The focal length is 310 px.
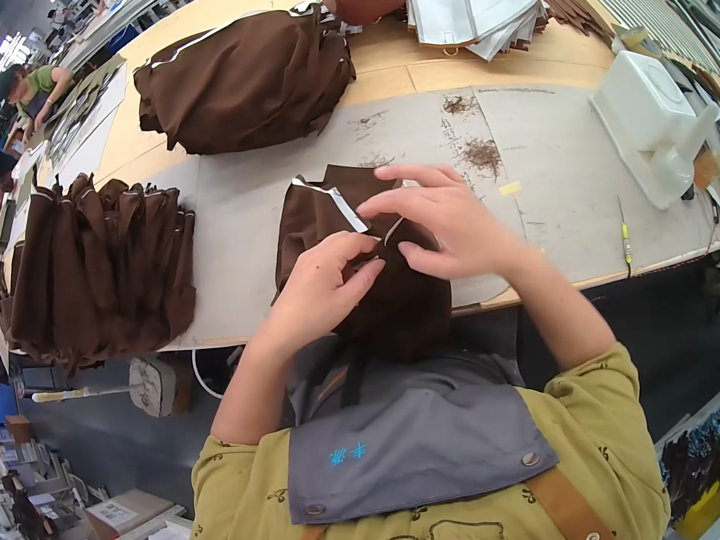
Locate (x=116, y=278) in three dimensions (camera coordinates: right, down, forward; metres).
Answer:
(-0.308, 0.011, 0.297)

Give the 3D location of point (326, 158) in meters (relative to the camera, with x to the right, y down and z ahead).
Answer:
(-0.054, -0.179, 0.466)

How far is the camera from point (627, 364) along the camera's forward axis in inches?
9.14

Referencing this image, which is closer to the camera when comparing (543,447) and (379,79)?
(543,447)

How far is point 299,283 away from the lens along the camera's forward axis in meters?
0.270

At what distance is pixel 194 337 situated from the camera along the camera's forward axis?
442mm

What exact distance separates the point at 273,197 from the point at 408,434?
0.392m

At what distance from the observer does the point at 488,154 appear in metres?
0.423

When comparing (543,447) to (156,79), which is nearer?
(543,447)

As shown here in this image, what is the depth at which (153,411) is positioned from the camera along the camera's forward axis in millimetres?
1009

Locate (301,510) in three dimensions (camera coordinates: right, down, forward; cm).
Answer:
(-4.4, 18.5, 17.9)

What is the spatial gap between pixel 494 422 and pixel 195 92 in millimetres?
572

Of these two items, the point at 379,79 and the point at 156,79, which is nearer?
the point at 156,79

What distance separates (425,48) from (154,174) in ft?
2.011

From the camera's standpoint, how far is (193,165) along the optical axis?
516 mm

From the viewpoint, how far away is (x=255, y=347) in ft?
0.900

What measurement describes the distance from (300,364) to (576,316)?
1.483ft

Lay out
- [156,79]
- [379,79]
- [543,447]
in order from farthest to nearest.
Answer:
[379,79] > [156,79] > [543,447]

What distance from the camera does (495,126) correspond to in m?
0.429

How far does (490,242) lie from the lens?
25.6cm

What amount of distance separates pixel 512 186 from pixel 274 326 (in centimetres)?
37.9

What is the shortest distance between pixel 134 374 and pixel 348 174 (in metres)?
1.307

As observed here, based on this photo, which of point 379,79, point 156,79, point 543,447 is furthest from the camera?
point 379,79
